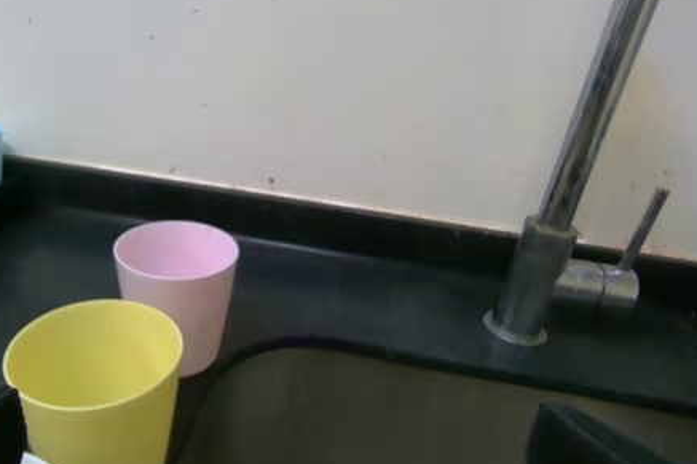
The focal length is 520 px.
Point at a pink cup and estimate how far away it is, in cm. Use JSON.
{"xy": [176, 292], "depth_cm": 29.8}
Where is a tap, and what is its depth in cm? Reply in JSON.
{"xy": [571, 176], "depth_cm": 36.0}
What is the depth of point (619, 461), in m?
0.07
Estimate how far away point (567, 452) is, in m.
0.08
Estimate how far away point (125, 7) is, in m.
0.47
